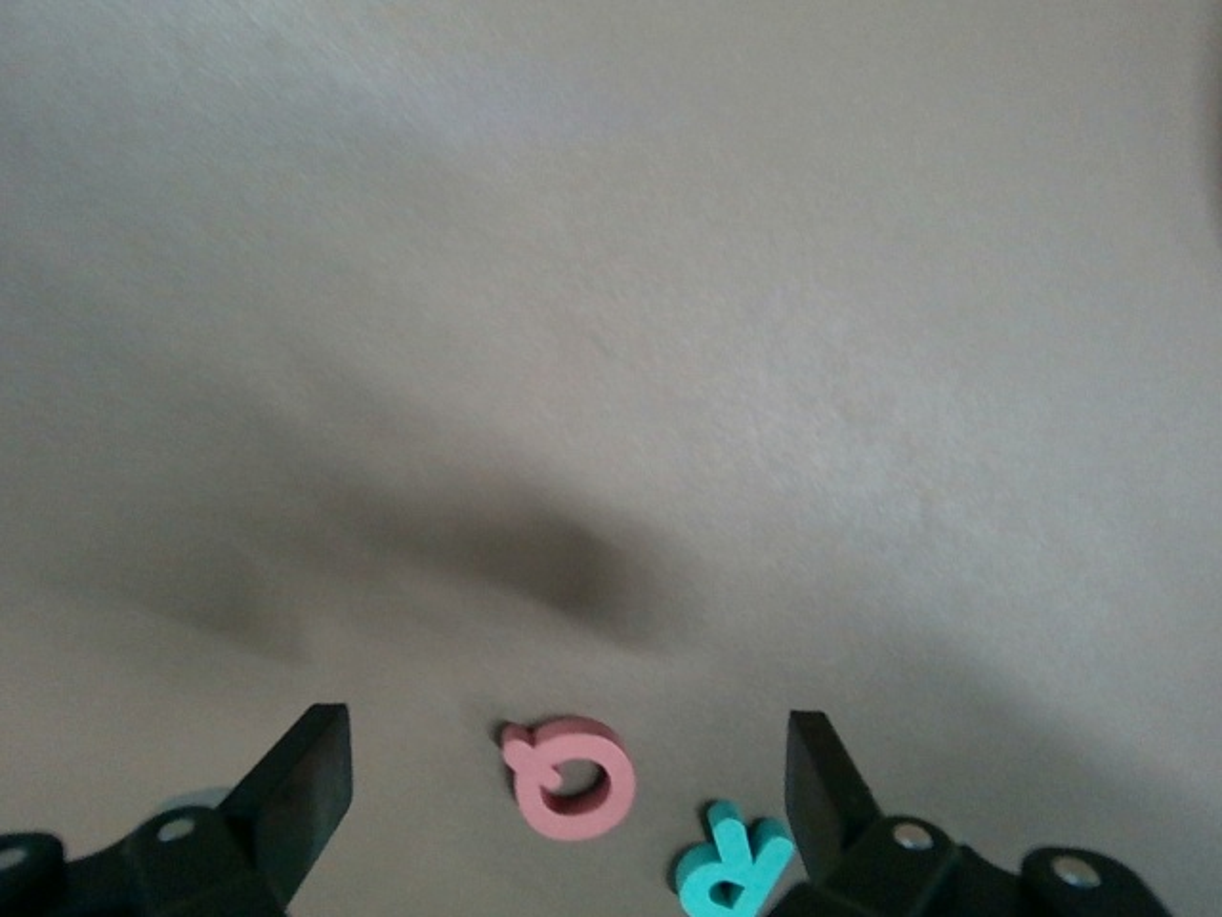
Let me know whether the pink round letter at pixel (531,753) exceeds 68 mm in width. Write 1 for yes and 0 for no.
0

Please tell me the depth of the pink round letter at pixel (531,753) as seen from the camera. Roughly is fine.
I'd say 193 mm.

